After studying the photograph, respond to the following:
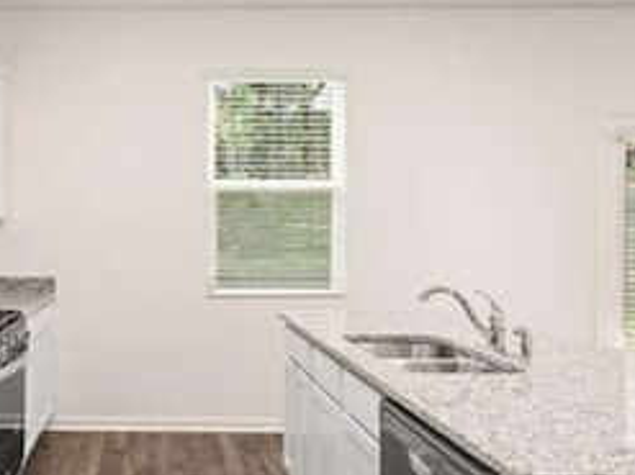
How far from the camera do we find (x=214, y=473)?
4.14 meters

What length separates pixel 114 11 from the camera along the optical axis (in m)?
4.90

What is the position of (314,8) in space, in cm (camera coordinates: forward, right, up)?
(514, -4, 142)

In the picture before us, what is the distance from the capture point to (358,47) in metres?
5.23

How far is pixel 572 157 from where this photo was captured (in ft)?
18.1

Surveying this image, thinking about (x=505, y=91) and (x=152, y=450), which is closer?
(x=152, y=450)

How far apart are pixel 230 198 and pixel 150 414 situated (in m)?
1.45

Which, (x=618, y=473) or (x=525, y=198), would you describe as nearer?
(x=618, y=473)

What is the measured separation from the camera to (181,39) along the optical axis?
4.99 metres

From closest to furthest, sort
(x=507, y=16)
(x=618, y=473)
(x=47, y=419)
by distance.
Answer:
(x=618, y=473) < (x=47, y=419) < (x=507, y=16)

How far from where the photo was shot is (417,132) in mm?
5328

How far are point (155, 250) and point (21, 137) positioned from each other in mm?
1096

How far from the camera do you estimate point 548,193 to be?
548 cm

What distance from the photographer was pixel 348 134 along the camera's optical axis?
17.2ft

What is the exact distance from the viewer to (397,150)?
530 cm

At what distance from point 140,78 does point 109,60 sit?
0.22 metres

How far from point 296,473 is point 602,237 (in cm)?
286

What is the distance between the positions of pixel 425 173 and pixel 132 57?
1.97m

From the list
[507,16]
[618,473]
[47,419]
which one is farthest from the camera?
[507,16]

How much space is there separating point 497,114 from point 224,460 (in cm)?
274

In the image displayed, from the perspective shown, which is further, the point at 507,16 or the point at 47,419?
the point at 507,16

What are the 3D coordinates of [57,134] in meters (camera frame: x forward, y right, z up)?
(4.84, -1.61, 0.64)

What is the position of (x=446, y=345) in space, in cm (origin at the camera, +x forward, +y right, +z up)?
(318, 45, -40)
